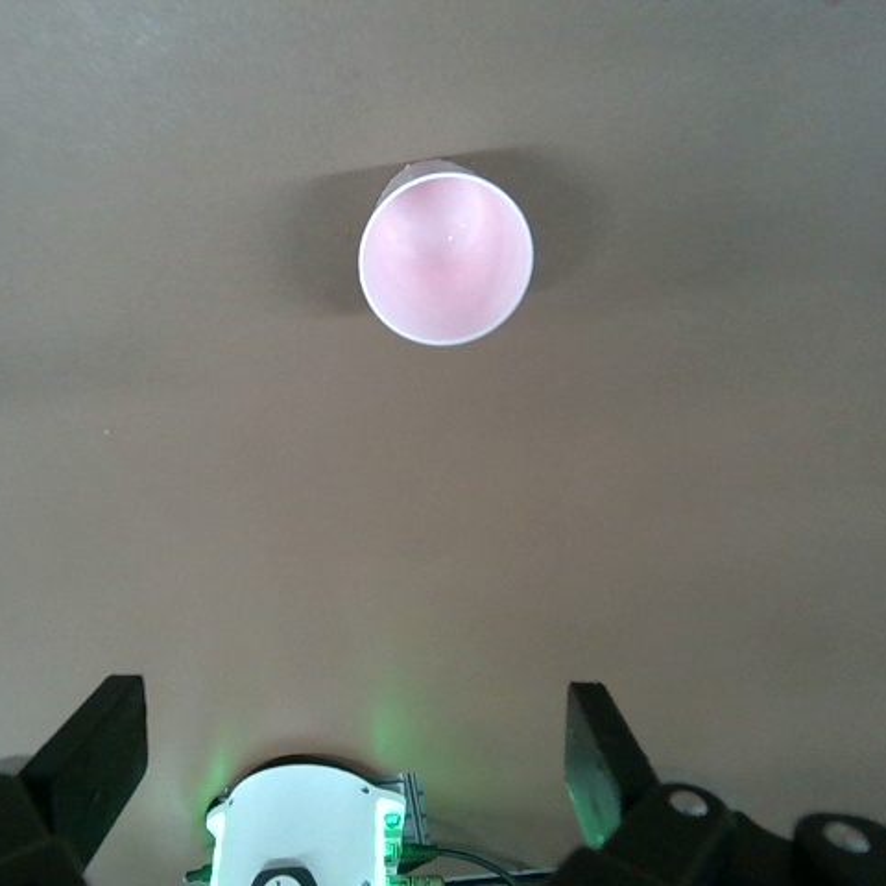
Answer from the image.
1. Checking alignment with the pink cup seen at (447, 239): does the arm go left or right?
Right.
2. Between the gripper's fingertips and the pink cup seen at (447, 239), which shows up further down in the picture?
The gripper's fingertips.
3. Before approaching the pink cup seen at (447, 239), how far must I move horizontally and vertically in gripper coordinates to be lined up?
Right by 34 millimetres and up by 156 millimetres.
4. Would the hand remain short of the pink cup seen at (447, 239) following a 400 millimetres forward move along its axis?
No.
